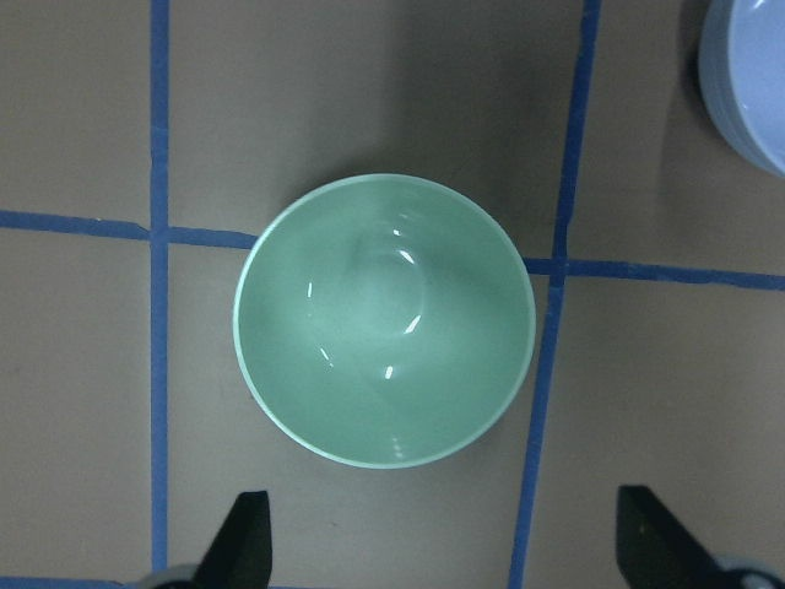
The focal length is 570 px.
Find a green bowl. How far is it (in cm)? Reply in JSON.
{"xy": [383, 319], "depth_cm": 34.8}
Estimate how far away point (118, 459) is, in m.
0.357
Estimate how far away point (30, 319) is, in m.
0.334
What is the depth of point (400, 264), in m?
0.342
